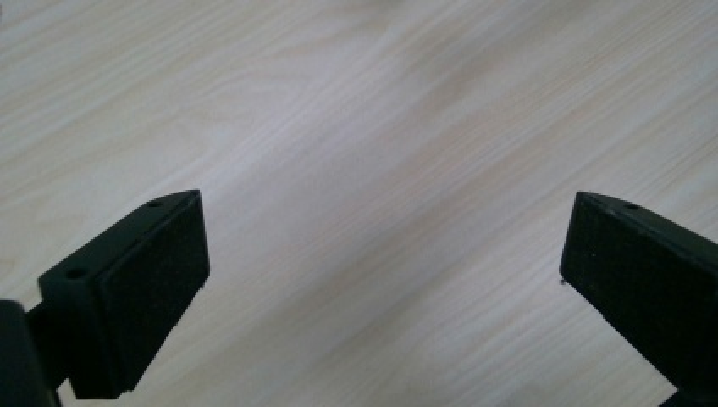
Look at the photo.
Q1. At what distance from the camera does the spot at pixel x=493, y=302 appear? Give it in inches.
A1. 7 in.

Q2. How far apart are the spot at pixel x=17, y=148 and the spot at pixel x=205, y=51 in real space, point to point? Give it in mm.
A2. 118 mm.

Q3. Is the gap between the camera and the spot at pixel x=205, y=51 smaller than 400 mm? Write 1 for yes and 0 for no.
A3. 1

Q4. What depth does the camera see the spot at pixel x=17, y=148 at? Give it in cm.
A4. 20 cm.

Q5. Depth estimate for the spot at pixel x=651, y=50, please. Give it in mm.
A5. 206 mm.

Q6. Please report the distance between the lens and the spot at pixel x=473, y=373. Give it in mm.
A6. 175 mm.

